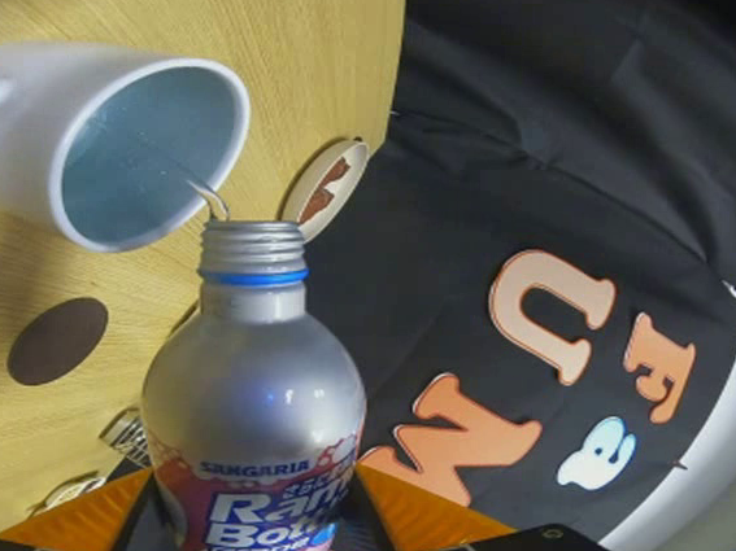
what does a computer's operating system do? it manages the hardware and lets other programs run.
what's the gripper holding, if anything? a silver sangaria bottle
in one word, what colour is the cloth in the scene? black
Tell me how far into the scene the spot at pixel column 545, row 284 sits, measured from the camera. roughly 86.1 centimeters
Could you check which is nearer to the camera, the spot at pixel column 412, row 406 or the silver aluminium bottle located at column 253, row 383? the silver aluminium bottle located at column 253, row 383
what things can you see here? bottle, white mug, letter cutouts, dark round disc, black cloth
